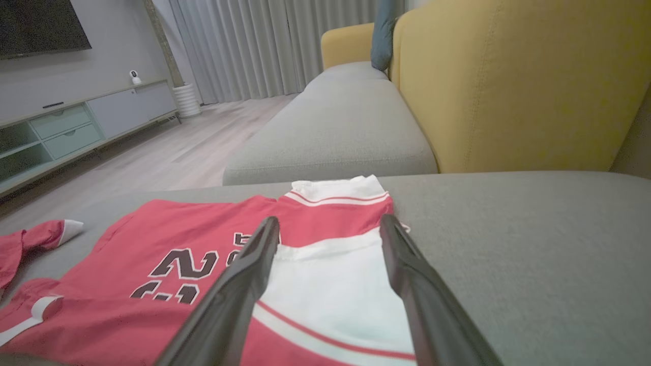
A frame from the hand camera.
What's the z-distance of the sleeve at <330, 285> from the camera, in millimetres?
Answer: roughly 218 millimetres
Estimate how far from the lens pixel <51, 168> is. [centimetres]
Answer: roughly 166.1 centimetres
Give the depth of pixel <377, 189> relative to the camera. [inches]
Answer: roughly 13.7 inches
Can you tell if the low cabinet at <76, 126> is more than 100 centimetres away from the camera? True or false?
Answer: true
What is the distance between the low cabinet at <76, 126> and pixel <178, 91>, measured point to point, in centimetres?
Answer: roughly 141.3 centimetres
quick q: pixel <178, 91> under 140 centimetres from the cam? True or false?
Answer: false
